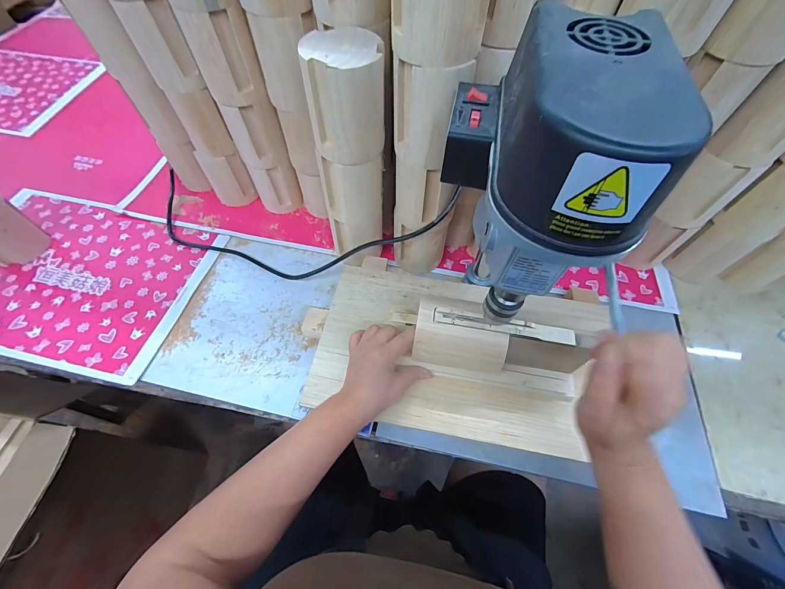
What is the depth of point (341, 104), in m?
0.307
